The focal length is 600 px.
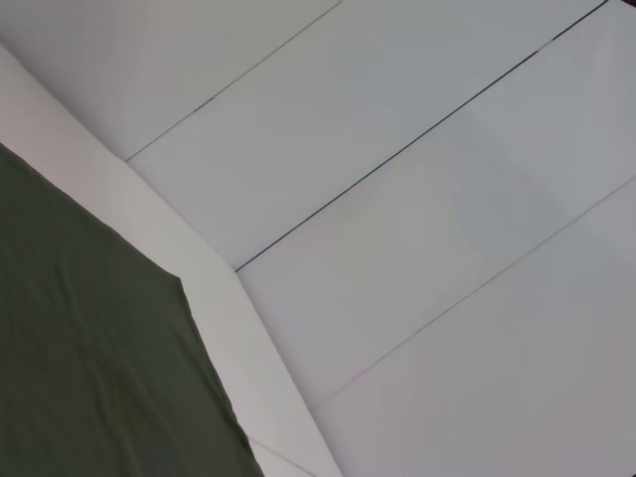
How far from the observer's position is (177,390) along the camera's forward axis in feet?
2.006

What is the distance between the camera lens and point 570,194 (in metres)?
1.173

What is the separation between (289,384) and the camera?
112.7cm

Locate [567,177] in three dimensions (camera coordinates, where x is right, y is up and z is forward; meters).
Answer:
(0.501, 0.127, 1.193)

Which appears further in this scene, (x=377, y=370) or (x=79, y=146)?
(x=377, y=370)

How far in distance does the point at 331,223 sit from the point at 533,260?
438mm

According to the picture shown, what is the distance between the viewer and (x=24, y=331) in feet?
1.418

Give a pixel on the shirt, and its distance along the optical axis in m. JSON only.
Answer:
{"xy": [90, 348], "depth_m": 0.505}

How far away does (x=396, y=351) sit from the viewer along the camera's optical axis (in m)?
1.141

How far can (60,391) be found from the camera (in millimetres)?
424

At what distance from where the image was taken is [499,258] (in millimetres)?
1157

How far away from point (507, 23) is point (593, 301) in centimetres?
61.2

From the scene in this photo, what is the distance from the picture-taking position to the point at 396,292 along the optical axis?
1206 mm

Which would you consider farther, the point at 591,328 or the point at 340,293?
the point at 340,293

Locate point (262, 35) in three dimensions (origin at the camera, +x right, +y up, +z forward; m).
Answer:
(-0.083, 0.358, 1.049)

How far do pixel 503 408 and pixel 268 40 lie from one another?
74.2 cm

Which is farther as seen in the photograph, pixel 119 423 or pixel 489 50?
pixel 489 50

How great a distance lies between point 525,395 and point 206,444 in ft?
2.024
